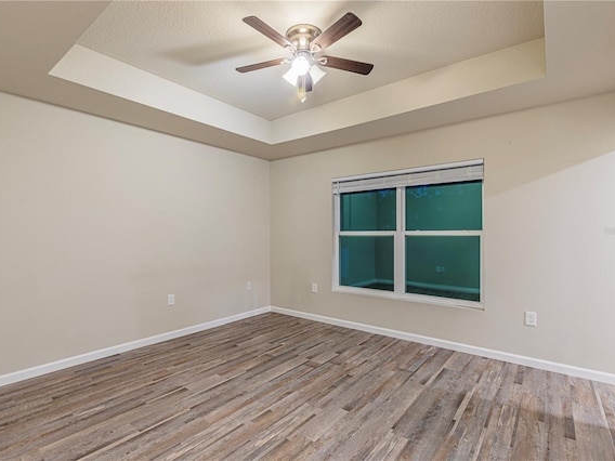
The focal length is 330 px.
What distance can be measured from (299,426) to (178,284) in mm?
2330

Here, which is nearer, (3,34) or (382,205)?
(3,34)

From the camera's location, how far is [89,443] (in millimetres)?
1870

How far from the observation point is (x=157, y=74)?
292cm

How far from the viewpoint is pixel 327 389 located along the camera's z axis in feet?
8.40

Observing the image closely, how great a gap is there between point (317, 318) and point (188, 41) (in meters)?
3.43

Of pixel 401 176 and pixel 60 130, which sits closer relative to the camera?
pixel 60 130

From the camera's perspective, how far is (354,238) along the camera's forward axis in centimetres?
444

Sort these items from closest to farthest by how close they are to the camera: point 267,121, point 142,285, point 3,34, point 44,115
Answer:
1. point 3,34
2. point 44,115
3. point 142,285
4. point 267,121

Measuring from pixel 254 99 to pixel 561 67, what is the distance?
2564 mm

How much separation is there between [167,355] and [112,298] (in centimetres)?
78

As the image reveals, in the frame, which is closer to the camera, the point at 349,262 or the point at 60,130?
the point at 60,130

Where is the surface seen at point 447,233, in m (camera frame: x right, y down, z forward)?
(1.48, 0.03, 3.59)

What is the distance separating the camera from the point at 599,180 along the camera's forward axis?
2.79 m

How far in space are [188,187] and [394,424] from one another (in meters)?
3.17

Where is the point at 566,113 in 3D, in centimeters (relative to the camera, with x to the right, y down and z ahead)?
(220, -100, 291)

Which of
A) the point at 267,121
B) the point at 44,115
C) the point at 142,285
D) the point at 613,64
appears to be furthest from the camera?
the point at 267,121

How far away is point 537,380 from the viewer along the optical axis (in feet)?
9.07

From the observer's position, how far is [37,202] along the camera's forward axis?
275cm

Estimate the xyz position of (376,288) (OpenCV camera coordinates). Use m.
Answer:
(0.84, 0.71, 4.15)

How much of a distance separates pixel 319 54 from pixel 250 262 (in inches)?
115

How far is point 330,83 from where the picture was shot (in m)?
3.16

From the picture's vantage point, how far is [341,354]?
3281 mm
